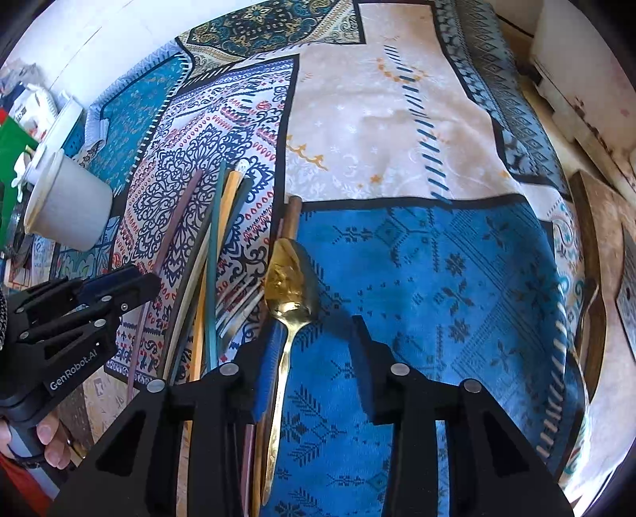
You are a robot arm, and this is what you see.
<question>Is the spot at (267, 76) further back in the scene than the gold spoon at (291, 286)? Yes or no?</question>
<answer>Yes</answer>
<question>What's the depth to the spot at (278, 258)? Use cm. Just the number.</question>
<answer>12.4</answer>
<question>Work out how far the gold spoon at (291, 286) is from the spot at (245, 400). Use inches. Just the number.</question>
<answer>2.4</answer>
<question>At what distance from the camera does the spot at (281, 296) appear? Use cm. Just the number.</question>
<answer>11.5</answer>
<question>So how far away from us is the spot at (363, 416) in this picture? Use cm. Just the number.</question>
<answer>11.2</answer>
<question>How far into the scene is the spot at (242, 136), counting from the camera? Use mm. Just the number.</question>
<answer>172</answer>
